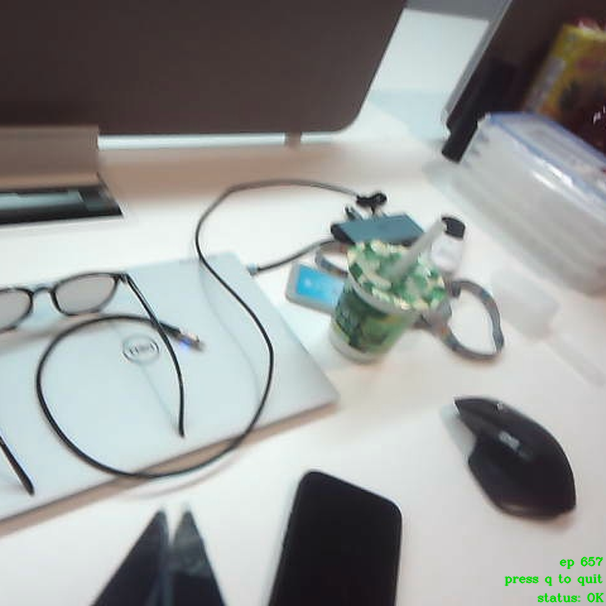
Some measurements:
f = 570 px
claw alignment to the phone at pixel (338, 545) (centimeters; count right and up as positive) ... [+8, -26]
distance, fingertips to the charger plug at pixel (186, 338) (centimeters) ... 41
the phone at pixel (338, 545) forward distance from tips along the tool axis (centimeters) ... 21
